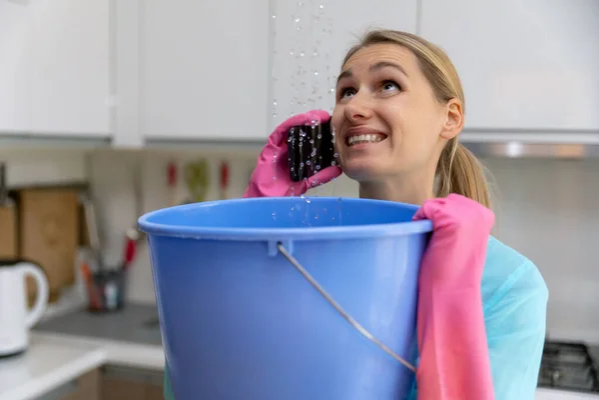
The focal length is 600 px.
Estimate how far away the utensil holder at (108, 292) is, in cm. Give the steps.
Opposite edges: (106, 269), (106, 311)
Physical span ≈ 15.0 cm
Span in the image = 311 - 269 = 42 px
Distance from the camera = focal length · physical span / span in the image = 600 · 15.0 / 42 = 214.3 cm
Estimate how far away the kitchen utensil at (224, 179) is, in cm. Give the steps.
Opposite edges: (224, 160), (224, 198)
Physical span ≈ 13.1 cm
Span in the image = 198 - 160 = 38 px
Distance from the camera = focal length · physical span / span in the image = 600 · 13.1 / 38 = 206.8 cm
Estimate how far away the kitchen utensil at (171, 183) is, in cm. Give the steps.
Opposite edges: (172, 160), (172, 205)
Physical span ≈ 16.2 cm
Span in the image = 205 - 160 = 45 px
Distance from the camera = focal length · physical span / span in the image = 600 · 16.2 / 45 = 216.0 cm
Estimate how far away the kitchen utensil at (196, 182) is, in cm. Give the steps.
Opposite edges: (196, 160), (198, 201)
Physical span ≈ 14.5 cm
Span in the image = √((198 - 196)² + (201 - 160)²) = 41 px
Distance from the camera = focal length · physical span / span in the image = 600 · 14.5 / 41 = 212.2 cm
